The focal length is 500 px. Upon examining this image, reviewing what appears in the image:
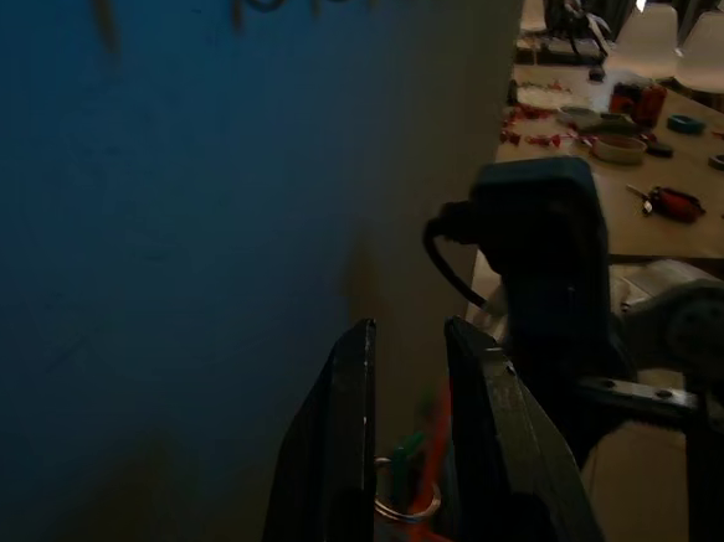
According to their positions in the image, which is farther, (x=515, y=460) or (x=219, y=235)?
(x=219, y=235)

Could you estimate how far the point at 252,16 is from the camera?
0.159 metres

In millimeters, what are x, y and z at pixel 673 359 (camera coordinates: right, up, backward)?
(173, -49, -271)

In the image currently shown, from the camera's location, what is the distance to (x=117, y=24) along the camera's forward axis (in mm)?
121

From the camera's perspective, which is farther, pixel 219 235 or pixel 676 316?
pixel 676 316

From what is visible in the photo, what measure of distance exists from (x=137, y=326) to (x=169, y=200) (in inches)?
1.52

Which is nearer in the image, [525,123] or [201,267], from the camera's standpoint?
[201,267]

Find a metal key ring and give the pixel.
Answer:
[401, 501]

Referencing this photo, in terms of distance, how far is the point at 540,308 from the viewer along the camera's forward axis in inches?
8.31

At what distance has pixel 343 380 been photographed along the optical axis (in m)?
0.085

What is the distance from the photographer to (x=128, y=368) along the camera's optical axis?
14.8 cm

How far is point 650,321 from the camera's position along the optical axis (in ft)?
0.891

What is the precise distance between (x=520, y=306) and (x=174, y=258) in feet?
0.468

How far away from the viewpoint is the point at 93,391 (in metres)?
0.139

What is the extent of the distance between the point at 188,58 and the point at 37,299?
0.076 meters

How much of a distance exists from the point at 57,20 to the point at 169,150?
4.2 cm

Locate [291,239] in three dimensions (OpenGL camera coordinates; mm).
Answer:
(-29, 13, -209)

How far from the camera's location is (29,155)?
0.362 ft
